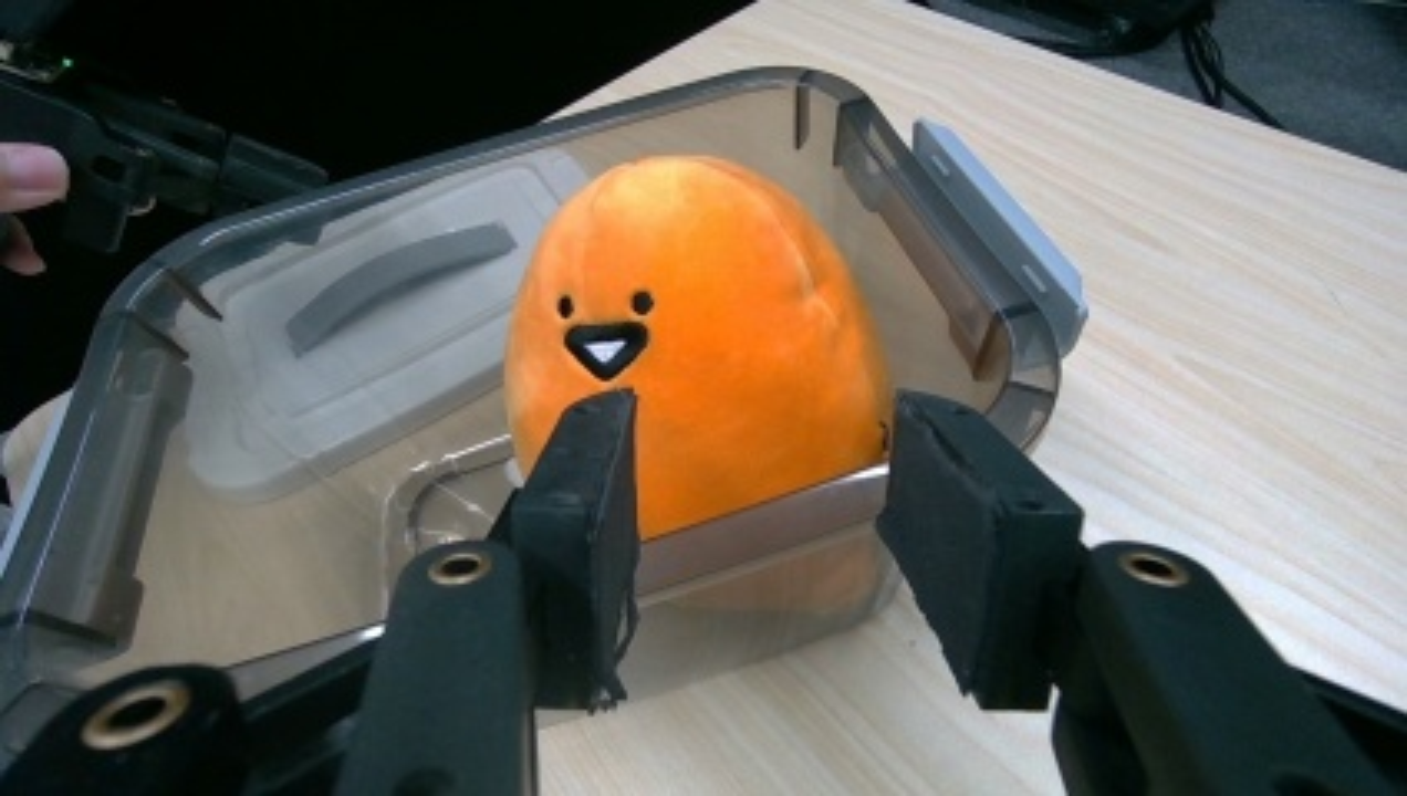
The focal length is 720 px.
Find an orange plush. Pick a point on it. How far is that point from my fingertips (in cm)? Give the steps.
Where the fingertips would meet: pixel (759, 439), depth ≈ 11.2 cm
Orange plush: pixel (691, 306), depth ≈ 17.9 cm
Ahead = object depth - fingertip depth = 17.9 - 11.2 = 6.7 cm
Right of the fingertips ≈ -1.1 cm
Down from the fingertips ≈ -2.9 cm
Distance = sqrt(ahead^2 + right^2 + down^2) = sqrt(6.7^2 + (-1.1)^2 + (-2.9)^2) = 7.4 cm
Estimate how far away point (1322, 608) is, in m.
0.235
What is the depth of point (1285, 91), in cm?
131.9
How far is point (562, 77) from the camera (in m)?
1.130
